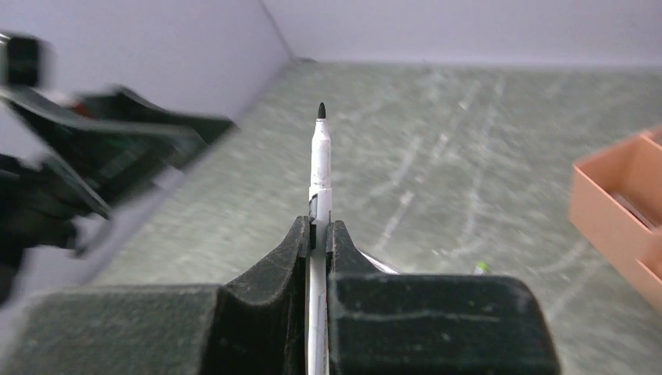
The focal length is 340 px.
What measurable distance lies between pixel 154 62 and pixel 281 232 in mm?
444

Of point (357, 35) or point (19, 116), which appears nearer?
point (19, 116)

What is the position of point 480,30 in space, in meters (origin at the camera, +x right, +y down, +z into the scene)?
(0.237, -0.257, 0.555)

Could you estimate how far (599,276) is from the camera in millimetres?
323

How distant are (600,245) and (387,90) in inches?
16.90

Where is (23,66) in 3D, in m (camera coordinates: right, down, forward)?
(-0.243, -0.092, 0.260)

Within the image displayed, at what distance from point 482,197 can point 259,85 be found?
63.7 cm

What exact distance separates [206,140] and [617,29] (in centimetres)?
54.1

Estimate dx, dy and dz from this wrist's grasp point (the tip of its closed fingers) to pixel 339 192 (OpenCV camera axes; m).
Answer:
(0.009, -0.008, 0.383)

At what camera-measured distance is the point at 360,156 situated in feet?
1.85

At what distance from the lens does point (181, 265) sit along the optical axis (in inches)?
22.69

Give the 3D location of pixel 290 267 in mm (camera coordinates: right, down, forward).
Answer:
(-13, 22, 91)

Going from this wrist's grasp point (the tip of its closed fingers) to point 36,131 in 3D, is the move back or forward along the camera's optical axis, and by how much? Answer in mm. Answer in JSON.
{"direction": "forward", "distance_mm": 74}

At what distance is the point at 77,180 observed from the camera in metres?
0.23

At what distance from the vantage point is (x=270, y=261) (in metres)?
0.10

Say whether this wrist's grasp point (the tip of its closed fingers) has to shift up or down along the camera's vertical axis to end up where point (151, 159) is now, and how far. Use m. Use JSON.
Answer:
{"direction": "up", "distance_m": 0.038}

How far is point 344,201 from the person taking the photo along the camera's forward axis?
0.51 m

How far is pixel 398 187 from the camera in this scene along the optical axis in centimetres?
49.0

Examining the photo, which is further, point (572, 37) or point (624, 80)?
point (572, 37)

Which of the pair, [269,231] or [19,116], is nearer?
[19,116]

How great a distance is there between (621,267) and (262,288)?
36.9 centimetres

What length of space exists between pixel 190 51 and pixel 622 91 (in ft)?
2.48

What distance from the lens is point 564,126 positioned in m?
0.44

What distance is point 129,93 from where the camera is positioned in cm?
32.1

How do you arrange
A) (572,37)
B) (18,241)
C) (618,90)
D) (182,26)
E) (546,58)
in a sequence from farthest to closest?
(182,26), (546,58), (572,37), (618,90), (18,241)

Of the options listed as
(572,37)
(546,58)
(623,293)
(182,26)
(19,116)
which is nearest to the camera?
(19,116)

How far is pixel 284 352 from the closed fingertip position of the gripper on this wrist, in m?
0.09
